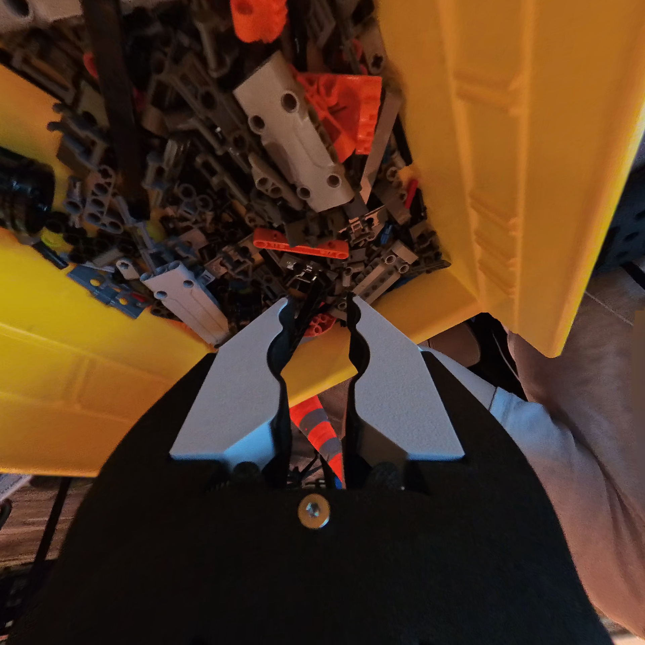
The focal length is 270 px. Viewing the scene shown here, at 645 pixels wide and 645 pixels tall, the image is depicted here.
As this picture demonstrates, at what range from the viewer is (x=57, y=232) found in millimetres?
128

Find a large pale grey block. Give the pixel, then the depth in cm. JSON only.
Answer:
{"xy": [296, 139], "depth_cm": 10.6}

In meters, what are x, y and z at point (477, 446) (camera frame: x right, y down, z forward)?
(0.037, 0.030, 0.064)

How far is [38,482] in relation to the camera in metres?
1.842

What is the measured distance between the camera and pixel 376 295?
204mm

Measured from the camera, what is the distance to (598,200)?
71 millimetres

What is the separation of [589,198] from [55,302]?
21.3 cm

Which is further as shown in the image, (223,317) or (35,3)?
(223,317)

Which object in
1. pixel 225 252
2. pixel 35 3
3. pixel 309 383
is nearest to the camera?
pixel 35 3

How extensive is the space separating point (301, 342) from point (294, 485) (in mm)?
3034

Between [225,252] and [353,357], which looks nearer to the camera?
[353,357]

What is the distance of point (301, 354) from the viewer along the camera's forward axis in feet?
0.782

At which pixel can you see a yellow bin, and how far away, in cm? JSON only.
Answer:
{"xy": [488, 174], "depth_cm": 10.0}

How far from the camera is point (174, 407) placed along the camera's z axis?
7.5 cm

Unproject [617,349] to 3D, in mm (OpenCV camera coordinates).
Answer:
(271, 25, 249)

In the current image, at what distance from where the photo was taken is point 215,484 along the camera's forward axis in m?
0.061

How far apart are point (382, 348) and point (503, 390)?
0.913 feet

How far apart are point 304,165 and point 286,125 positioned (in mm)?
16

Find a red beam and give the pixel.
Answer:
(306, 251)

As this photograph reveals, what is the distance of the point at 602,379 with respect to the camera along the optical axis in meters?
0.253
